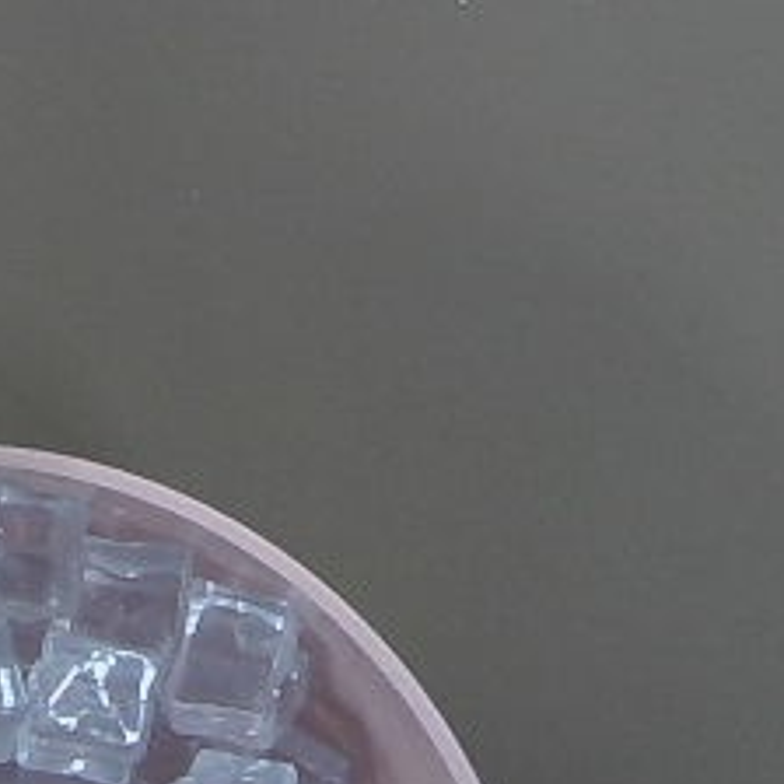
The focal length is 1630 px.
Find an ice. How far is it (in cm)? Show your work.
Position in the image: (229, 684)
Edges: (175, 654), (295, 681)
Apparent size = sqrt((295 - 175)**2 + (681 - 654)**2) = 123 px
True size ~ 2.3 cm
Distance from the camera = focal length * true size / apparent size = 1630 * 2.3 / 123 = 30.5 cm
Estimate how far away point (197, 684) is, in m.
0.302
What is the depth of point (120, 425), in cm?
37.6
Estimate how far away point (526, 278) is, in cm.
37.8
